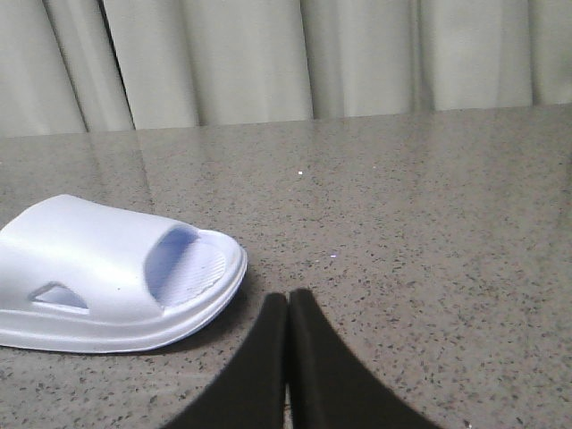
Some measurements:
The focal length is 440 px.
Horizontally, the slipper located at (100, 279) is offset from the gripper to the left.
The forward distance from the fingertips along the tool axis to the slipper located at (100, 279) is 9.7 centimeters.
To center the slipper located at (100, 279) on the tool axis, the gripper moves 9.4 centimeters left and 4.2 centimeters down.
